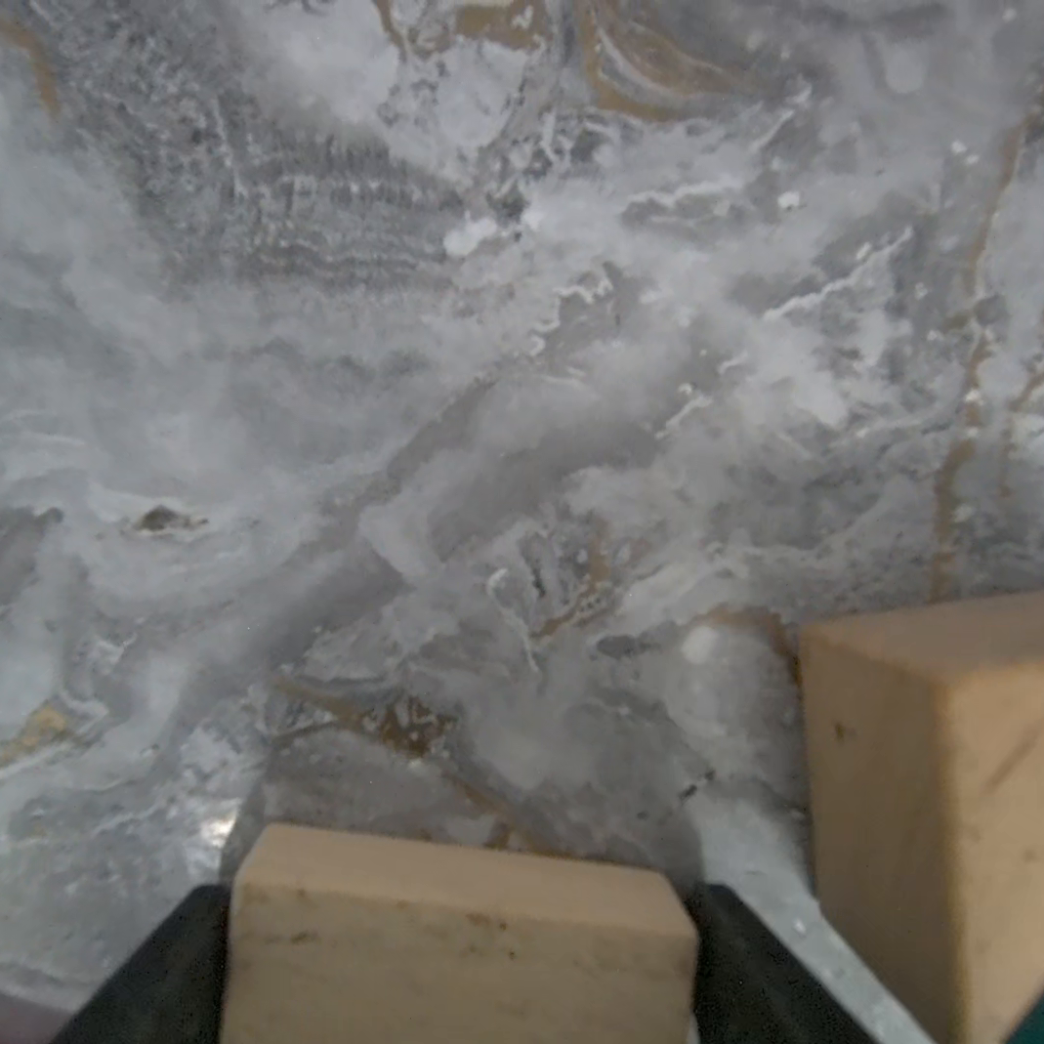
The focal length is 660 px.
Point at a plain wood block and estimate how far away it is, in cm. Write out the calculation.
Pixel: (455, 986)
Edge pixels: (227, 959), (690, 1015)
Size in pixels = sqrt((690 - 227)^2 + (1015 - 959)^2) = 466 px
Physical size ≈ 5.9 cm
Depth = focal length * physical size / size in pixels = 660 * 5.9 / 466 = 8.4 cm
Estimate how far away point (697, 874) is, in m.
0.097
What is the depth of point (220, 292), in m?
0.094
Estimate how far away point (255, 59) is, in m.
0.092
